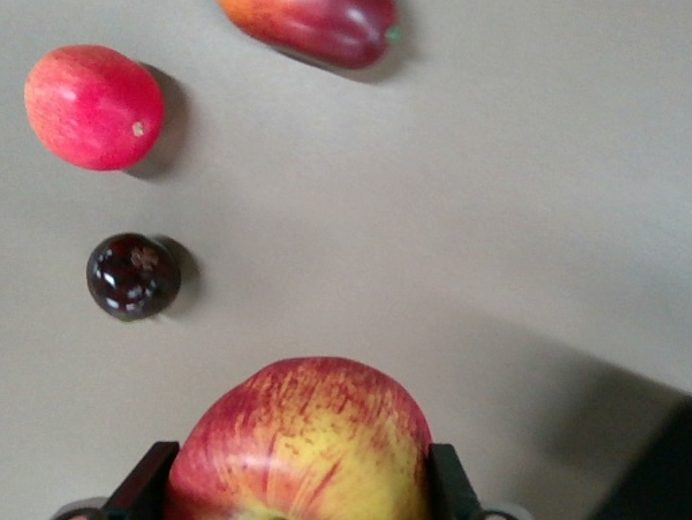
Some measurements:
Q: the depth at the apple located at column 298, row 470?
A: The apple located at column 298, row 470 sits about 4.8 inches away.
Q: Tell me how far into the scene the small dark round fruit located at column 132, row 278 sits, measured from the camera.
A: 13.2 inches.
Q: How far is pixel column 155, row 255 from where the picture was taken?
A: Its depth is about 13.5 inches.
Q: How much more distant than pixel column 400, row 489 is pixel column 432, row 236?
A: Pixel column 432, row 236 sits 8.3 inches further back.
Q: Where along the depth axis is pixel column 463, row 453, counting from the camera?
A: It's about 14.3 inches away.
